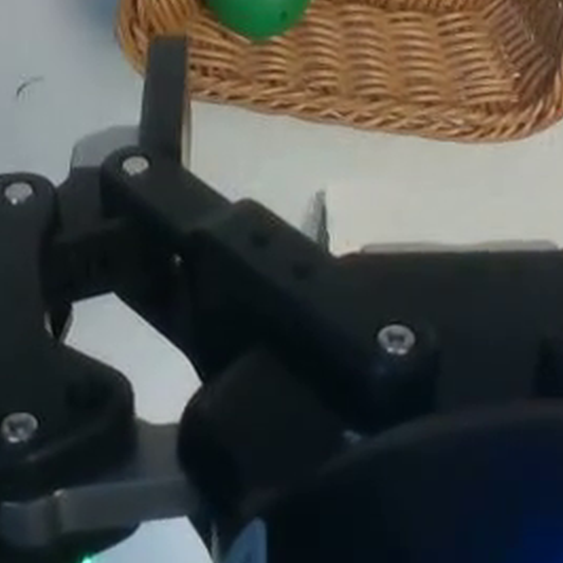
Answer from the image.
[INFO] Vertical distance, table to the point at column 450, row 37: 21 mm
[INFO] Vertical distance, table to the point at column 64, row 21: 0 mm
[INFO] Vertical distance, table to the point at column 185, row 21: 40 mm
